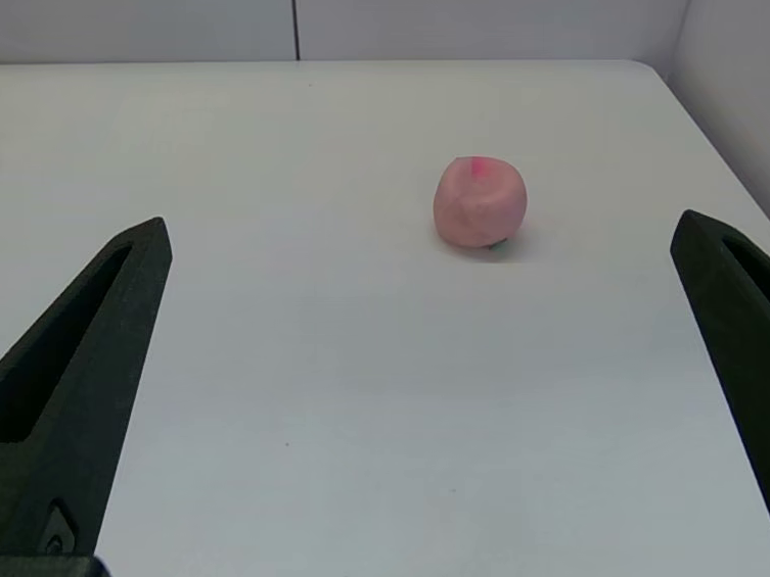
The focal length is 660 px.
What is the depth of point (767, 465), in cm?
9.3
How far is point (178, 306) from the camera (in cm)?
38.6
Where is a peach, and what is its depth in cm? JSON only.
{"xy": [480, 202], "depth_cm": 39.3}
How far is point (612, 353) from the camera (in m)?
0.347
